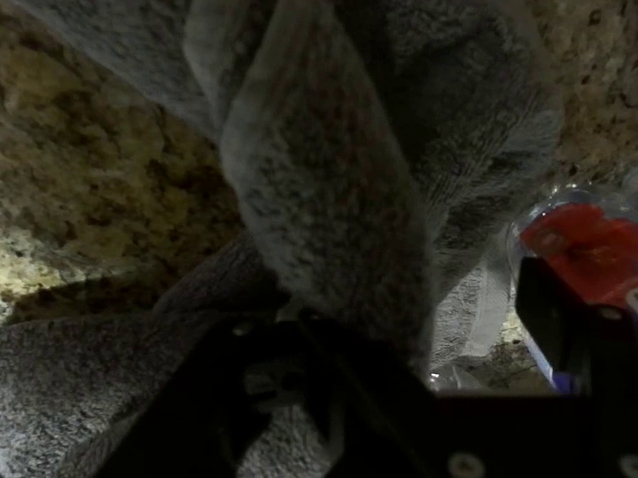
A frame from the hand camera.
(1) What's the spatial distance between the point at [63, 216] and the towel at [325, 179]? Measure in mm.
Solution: About 151 mm.
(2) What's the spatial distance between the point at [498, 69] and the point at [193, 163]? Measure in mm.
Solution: About 129 mm.
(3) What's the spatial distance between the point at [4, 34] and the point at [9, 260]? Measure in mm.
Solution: About 101 mm.
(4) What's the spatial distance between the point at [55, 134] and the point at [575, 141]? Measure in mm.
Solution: About 240 mm.
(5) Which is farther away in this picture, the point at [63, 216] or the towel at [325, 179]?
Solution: The point at [63, 216].
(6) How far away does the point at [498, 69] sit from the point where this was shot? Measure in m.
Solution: About 0.164 m.
